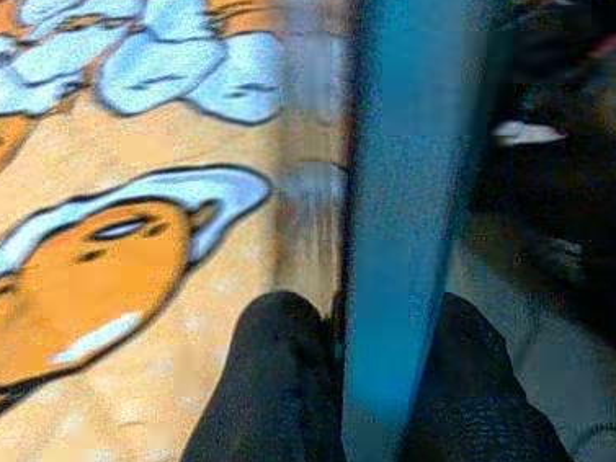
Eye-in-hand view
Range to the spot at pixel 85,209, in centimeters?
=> It's roughly 41.5 centimeters from the lens.
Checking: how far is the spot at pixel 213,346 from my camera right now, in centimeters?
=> The spot at pixel 213,346 sits about 32.0 centimeters away.
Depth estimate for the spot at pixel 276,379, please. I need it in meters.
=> Its depth is about 0.066 meters.
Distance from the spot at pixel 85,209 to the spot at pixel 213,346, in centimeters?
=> 15.1 centimeters or so.
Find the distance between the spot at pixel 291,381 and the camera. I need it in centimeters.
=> Depth: 6.6 centimeters.
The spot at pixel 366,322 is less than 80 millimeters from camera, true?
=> yes
